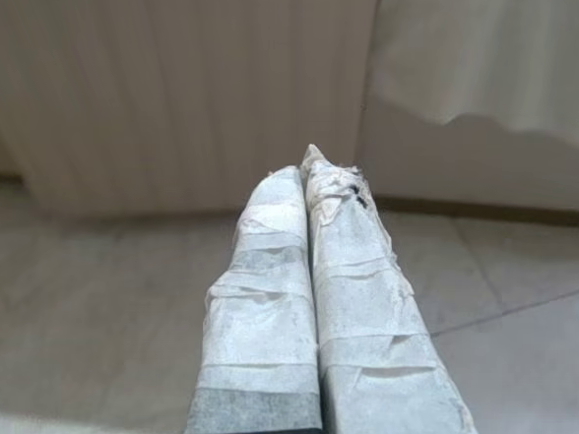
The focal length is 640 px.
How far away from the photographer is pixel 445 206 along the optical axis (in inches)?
36.06

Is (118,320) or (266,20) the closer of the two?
(266,20)

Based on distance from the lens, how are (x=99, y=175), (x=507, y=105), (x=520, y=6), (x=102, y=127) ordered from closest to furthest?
(x=520, y=6) → (x=507, y=105) → (x=102, y=127) → (x=99, y=175)

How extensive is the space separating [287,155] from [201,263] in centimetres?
20.7

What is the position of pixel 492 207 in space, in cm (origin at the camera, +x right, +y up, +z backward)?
(28.3, 1.3, -90.1)

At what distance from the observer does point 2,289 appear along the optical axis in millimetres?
864

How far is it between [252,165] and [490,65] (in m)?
0.319

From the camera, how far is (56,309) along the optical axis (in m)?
0.847

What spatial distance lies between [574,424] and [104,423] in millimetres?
564

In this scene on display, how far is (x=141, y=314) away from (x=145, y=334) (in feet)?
0.101

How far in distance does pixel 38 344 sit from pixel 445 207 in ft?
1.941

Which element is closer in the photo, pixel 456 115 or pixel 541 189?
pixel 456 115

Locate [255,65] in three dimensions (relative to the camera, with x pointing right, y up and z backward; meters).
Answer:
(-0.039, 0.166, -0.692)

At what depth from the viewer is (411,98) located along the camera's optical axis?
2.354 ft

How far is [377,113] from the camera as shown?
2.464 feet

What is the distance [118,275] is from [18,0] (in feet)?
1.280

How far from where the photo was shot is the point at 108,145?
83.4 cm

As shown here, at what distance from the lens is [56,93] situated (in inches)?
29.96

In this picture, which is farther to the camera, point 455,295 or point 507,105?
point 455,295

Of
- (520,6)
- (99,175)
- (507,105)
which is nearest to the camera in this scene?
(520,6)

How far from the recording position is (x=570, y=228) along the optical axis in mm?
918

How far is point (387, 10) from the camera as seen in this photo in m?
0.630

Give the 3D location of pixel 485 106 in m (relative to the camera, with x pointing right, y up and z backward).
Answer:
(0.218, 0.123, -0.720)
